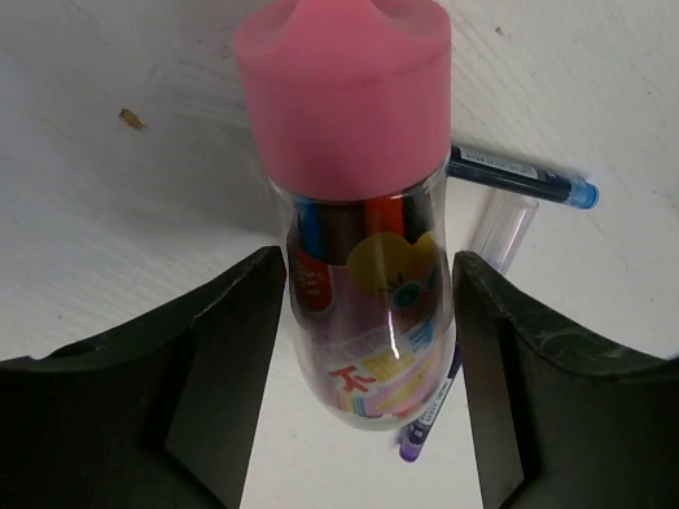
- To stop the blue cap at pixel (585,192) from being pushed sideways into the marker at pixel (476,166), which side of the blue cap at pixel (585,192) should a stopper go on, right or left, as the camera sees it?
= left
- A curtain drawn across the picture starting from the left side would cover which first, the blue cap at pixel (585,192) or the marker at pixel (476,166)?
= the marker
